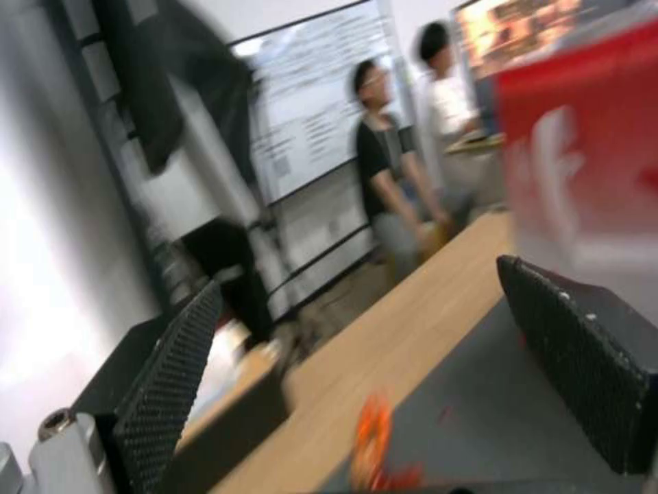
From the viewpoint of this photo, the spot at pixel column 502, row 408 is 0.419 m away.
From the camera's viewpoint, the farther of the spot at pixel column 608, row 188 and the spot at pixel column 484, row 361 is the spot at pixel column 484, row 361.
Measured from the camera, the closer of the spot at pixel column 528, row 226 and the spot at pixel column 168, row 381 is the spot at pixel column 168, row 381.
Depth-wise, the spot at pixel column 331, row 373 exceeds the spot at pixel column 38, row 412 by 0.159 m.
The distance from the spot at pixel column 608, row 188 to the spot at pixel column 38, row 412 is 0.710 m.
